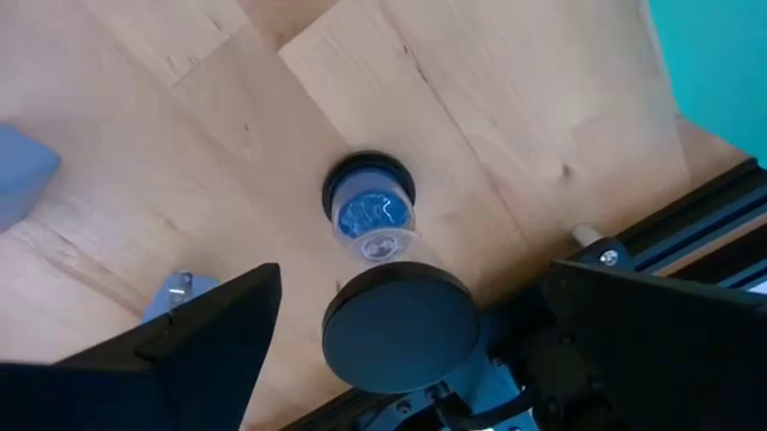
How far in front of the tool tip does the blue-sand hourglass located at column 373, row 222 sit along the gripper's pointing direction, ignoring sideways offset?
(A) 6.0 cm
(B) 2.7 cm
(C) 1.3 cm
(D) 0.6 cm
A
